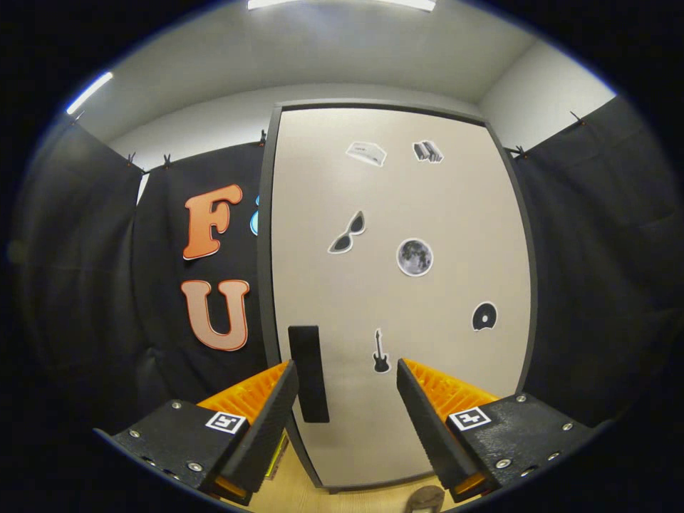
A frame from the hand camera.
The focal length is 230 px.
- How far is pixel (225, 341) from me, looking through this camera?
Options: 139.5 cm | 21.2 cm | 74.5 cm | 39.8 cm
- 74.5 cm
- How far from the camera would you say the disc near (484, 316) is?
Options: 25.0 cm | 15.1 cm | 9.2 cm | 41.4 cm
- 25.0 cm
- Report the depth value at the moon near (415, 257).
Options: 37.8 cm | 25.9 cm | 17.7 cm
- 25.9 cm
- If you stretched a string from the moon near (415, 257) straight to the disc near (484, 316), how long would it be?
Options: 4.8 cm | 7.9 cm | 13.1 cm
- 13.1 cm
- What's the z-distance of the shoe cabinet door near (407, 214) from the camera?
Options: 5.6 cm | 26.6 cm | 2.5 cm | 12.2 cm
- 26.6 cm
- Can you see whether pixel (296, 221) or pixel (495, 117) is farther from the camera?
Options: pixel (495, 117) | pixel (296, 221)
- pixel (495, 117)
